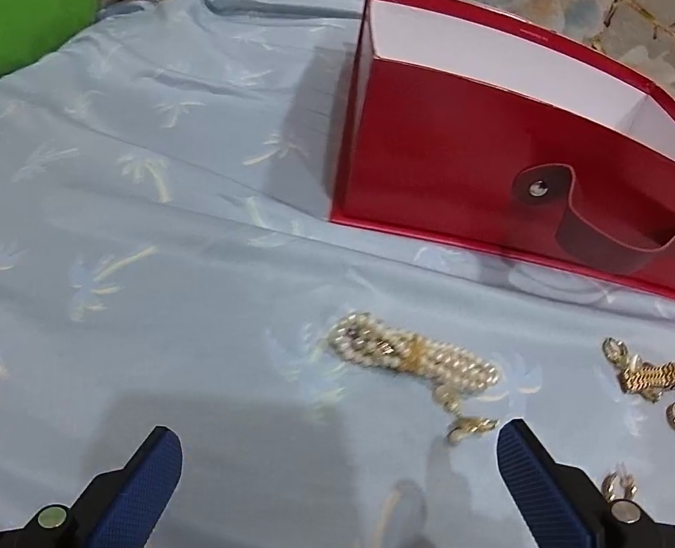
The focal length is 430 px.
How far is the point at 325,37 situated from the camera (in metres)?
0.410

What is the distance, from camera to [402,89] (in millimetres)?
170

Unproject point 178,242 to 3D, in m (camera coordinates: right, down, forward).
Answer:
(-0.077, -0.016, 0.198)

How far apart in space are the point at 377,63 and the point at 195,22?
0.335 m

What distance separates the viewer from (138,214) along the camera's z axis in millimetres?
208

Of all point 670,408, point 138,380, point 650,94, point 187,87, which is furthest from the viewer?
point 650,94

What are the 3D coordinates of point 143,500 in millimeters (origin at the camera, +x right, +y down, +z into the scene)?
(-45, 51, 80)

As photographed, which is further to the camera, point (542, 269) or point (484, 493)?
point (542, 269)

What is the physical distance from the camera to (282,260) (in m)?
0.197

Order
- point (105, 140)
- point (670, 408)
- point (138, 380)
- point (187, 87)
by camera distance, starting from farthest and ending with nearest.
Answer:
point (187, 87)
point (105, 140)
point (670, 408)
point (138, 380)

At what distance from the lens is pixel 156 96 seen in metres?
0.305

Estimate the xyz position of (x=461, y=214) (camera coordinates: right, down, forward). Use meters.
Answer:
(0.065, -0.032, 0.217)

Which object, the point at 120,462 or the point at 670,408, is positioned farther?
the point at 670,408

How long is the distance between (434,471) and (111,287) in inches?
6.21

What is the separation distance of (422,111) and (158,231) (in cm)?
13.9

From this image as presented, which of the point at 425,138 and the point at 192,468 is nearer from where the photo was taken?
the point at 192,468

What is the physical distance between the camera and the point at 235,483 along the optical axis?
5.03 inches

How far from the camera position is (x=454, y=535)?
0.124 m

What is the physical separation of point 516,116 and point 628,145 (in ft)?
0.211

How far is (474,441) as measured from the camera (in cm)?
15.1

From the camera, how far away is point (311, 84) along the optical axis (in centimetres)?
34.2

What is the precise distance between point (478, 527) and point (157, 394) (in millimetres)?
129

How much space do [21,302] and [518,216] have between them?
25.6cm
